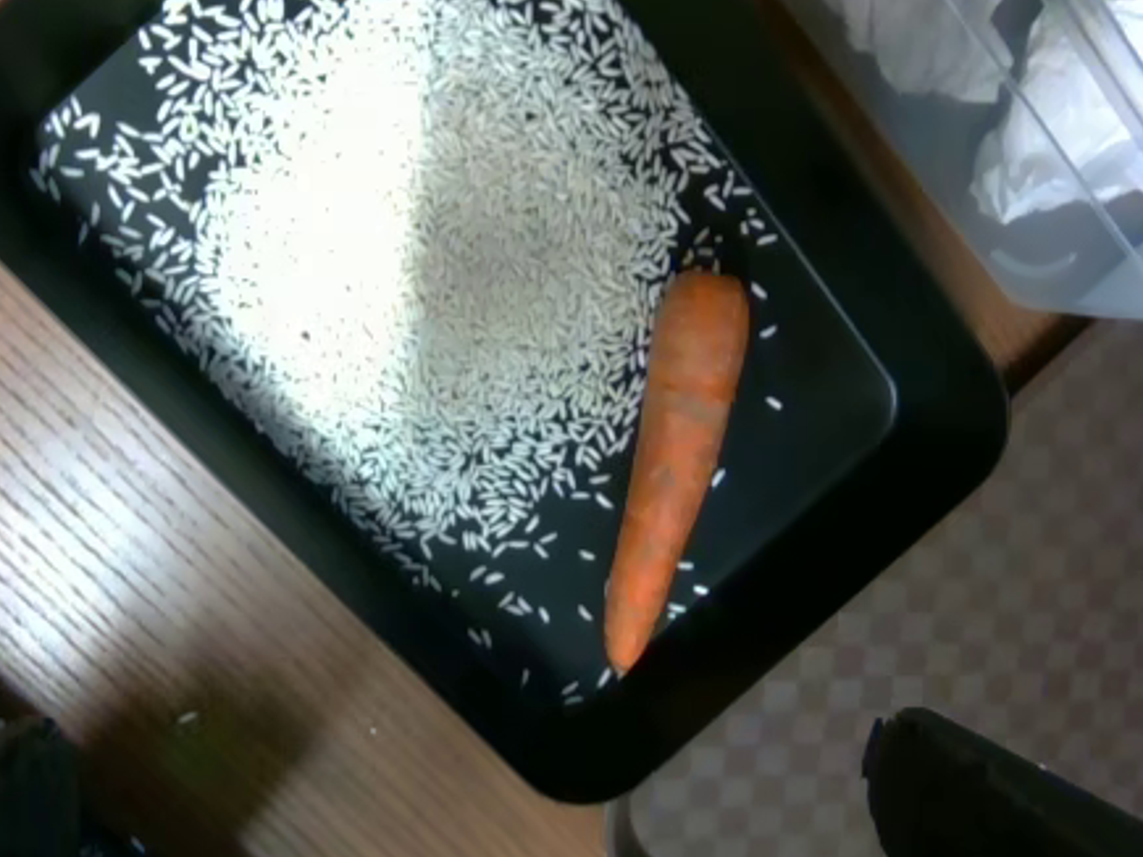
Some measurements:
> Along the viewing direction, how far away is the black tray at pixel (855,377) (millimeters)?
287 mm
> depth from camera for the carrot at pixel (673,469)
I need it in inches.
10.3 in
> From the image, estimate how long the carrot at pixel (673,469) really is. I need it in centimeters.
12.6 cm
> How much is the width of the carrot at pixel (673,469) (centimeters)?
2.5 cm
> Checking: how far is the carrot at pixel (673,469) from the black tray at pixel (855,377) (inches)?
3.1 in
